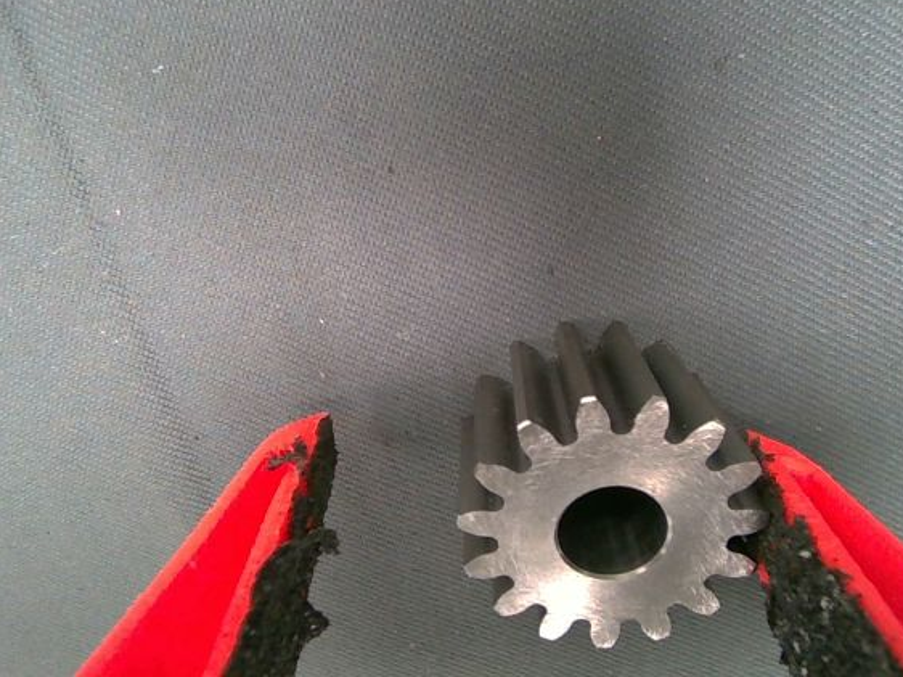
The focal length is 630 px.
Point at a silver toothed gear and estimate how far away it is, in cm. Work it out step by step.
Position in the image: (612, 525)
Edges: (612, 325), (612, 645)
Size in pixels = 645 - 325 = 320 px
Actual size ≈ 4.6 cm
Depth = focal length × actual size / size in pixels = 630 × 4.6 / 320 = 9.1 cm
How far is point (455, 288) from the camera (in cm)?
10.0
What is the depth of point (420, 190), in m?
0.095
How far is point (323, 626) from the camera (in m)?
0.084
